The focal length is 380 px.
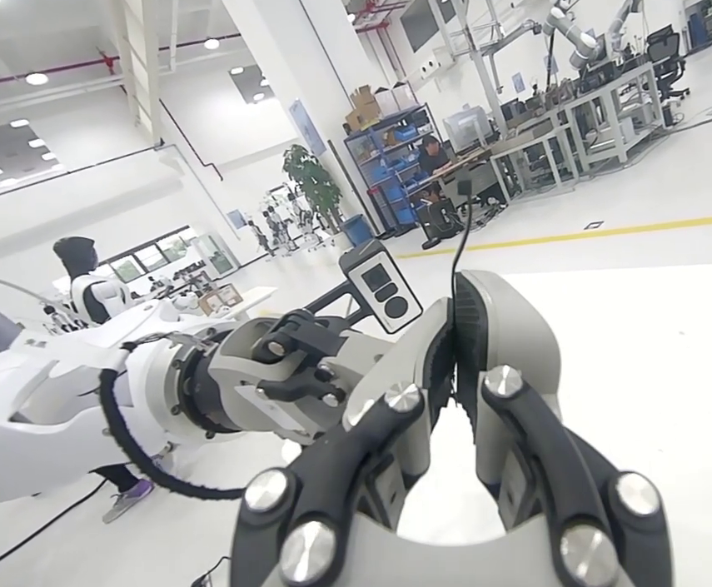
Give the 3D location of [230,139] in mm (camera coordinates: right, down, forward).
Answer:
(-2096, -2789, 7538)

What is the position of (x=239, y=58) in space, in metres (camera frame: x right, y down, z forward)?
(-1.915, -4.212, 7.433)

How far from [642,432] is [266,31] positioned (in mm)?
5646

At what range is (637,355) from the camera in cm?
39.0

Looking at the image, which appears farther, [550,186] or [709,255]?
[550,186]

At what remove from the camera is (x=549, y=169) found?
145.36 inches

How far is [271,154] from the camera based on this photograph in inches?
297.05

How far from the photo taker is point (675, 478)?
0.842 ft

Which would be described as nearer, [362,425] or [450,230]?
[362,425]

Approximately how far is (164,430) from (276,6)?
5735mm

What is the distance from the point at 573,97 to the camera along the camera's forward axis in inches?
132.25

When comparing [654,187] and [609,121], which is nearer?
[654,187]

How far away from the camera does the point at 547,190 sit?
3688mm

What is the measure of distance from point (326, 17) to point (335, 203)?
90.89 inches

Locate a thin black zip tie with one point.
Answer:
(465, 186)

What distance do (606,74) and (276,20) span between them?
3.836m

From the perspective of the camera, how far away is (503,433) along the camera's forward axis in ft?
0.254

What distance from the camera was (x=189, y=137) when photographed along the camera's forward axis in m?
7.548
